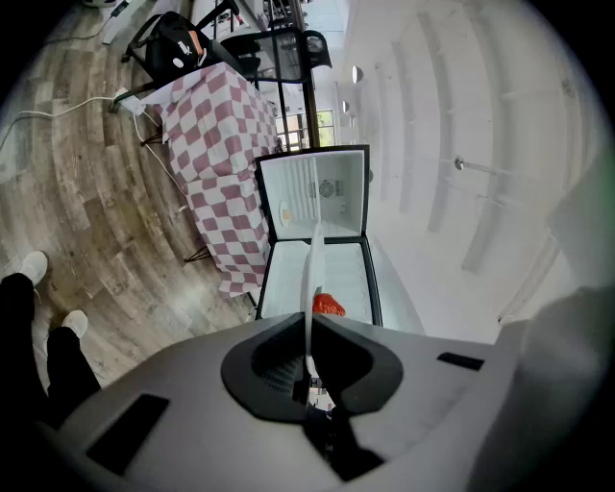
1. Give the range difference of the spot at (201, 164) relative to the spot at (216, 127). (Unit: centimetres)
approximately 7.0 cm
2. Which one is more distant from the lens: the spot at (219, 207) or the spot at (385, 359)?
the spot at (219, 207)
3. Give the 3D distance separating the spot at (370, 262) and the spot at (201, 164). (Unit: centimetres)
approximately 78.3 cm
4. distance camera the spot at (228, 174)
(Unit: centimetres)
approximately 47.2 cm
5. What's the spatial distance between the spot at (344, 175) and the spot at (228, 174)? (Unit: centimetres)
approximately 55.2 cm
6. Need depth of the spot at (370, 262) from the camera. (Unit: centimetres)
approximately 55.0 cm
